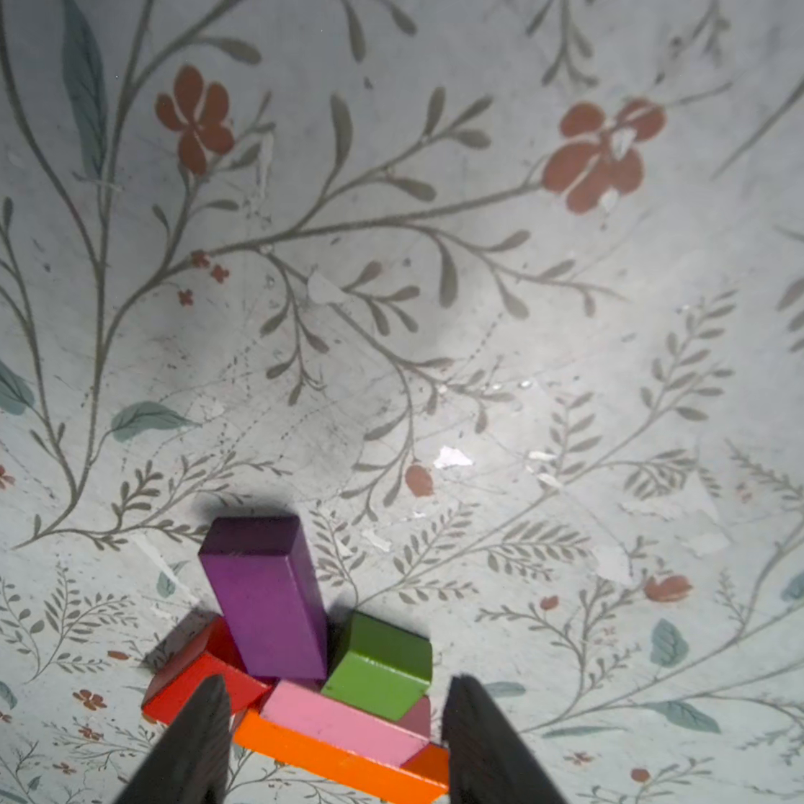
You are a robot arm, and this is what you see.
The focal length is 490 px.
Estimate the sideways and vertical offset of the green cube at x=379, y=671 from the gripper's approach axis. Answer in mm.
9 mm right; 52 mm down.
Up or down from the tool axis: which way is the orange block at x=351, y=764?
Down.
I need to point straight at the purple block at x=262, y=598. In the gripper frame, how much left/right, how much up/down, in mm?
27 mm left; 23 mm down.
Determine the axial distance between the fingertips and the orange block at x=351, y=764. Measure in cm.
5.9 cm.
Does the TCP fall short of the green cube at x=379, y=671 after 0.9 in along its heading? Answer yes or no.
Yes.
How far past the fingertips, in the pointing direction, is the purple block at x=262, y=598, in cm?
4.8 cm.
